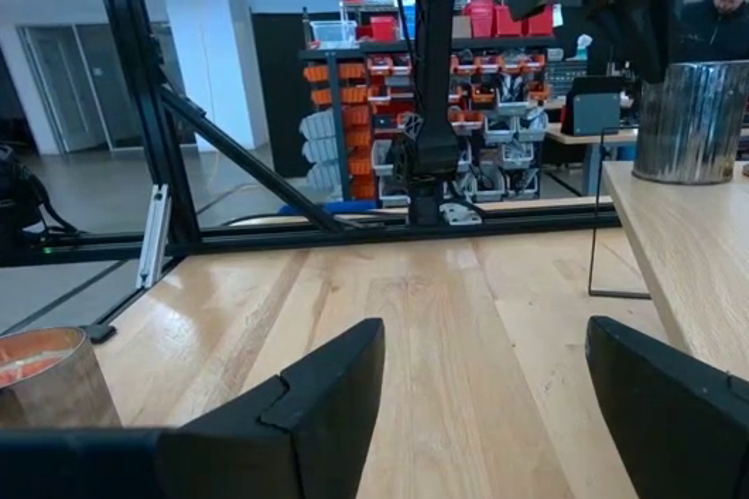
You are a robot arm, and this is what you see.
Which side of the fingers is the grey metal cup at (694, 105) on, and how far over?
17.8 cm to the right.
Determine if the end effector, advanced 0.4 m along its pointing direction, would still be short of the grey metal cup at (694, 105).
No.
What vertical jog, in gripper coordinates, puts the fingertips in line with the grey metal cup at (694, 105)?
4.2 cm up.
